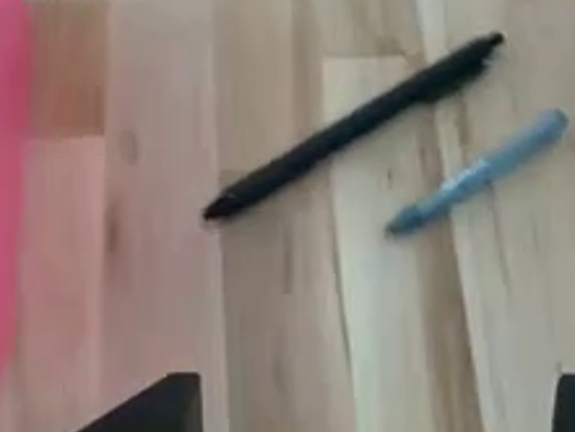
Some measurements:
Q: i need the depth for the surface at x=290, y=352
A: The depth is 11.8 inches.
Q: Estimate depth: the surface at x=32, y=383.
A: Close to 11.7 inches.
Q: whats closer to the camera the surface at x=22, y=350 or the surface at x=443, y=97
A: The surface at x=22, y=350 sits closer.
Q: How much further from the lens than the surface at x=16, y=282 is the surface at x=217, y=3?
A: Something like 2.2 inches.
